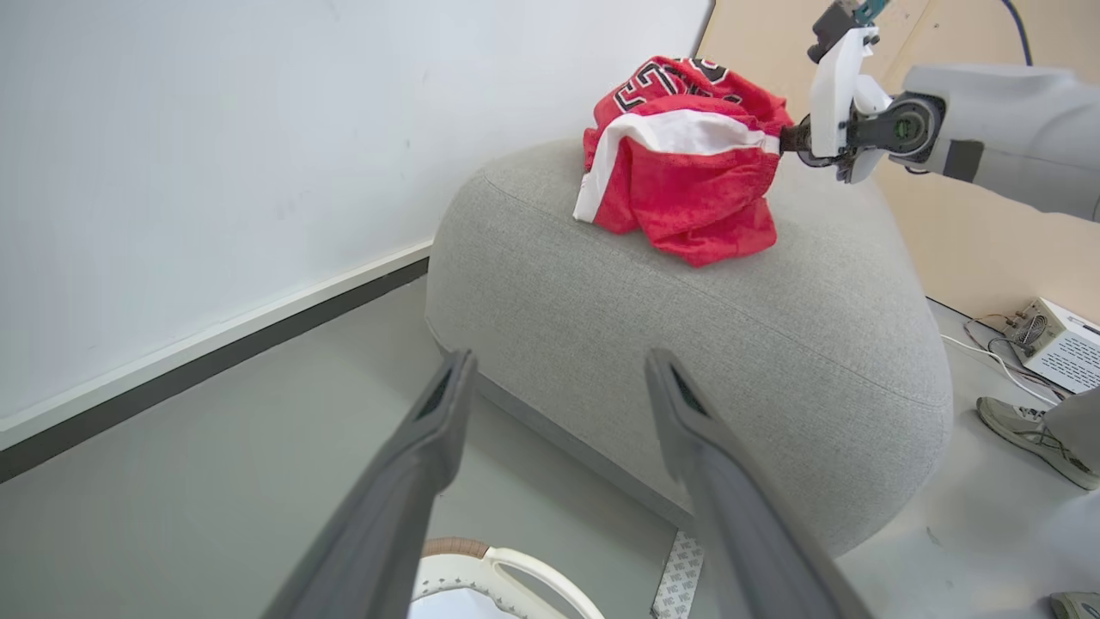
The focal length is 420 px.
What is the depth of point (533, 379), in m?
0.474
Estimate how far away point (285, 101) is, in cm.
45.9
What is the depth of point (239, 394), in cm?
53.7
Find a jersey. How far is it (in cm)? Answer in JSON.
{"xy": [687, 177], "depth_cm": 35.4}
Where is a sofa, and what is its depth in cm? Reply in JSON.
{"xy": [687, 318], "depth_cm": 37.6}
